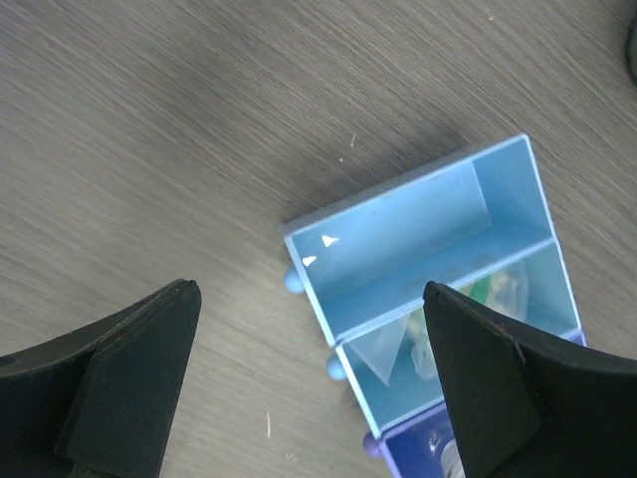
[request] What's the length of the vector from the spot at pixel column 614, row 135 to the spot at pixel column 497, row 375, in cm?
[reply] 35.1cm
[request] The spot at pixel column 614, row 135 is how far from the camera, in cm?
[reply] 33.8cm
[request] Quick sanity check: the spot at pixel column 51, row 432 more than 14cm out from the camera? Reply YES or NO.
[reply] NO
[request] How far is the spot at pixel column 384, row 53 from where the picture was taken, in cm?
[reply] 29.1cm
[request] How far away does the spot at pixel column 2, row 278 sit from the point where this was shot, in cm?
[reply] 27.1cm
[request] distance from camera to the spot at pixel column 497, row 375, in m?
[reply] 0.090m
